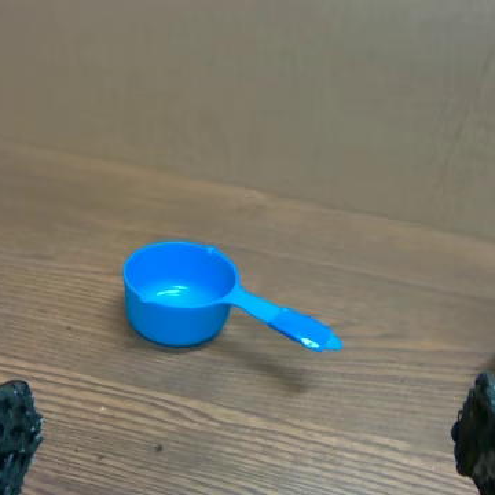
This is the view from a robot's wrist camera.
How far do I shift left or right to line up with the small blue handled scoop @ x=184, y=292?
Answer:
6.2 cm to the left
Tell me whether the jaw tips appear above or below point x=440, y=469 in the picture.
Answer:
above
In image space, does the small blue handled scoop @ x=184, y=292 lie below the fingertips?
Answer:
no
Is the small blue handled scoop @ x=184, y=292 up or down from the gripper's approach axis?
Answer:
down
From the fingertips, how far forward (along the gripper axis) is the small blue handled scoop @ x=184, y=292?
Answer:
25.9 cm
